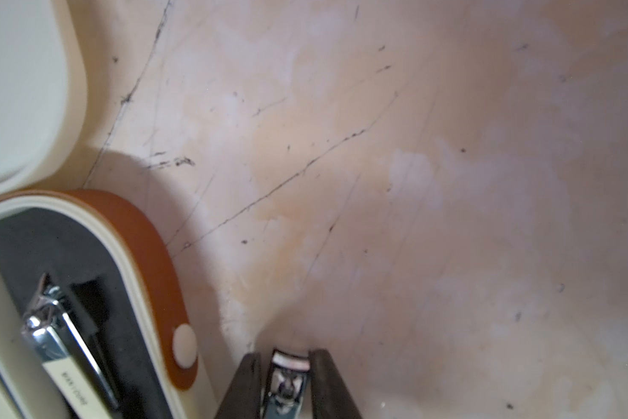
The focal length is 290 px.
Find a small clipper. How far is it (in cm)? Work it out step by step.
Location: (54, 338)
Edge pixels: (49, 375), (92, 353)
Size in pixels = sqrt((92 - 49)^2 + (375 - 353)^2) = 48 px
Actual size ≈ 1.4 cm
Distance from the camera = focal length * actual size / size in pixels = 290 * 1.4 / 48 = 8.5 cm
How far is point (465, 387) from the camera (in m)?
0.10
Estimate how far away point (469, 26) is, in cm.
8.6
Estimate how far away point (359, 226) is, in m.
0.09
